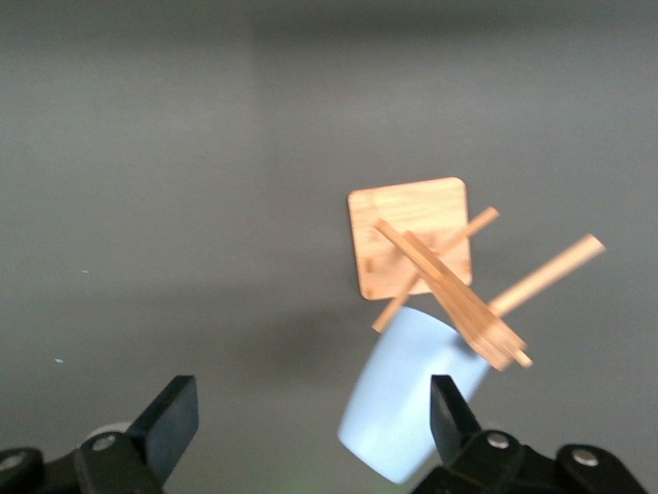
### Work out whether the spot at (276, 107) or the spot at (250, 457) is the more distant one.
1: the spot at (250, 457)
2: the spot at (276, 107)
1

### What distance separates the spot at (616, 254) from the camera?
1: 582 mm
2: 1058 mm
3: 320 mm
1

### What's the camera depth reading for the spot at (544, 393)?
1: 1061 mm
2: 628 mm
3: 220 mm
4: 371 mm
2

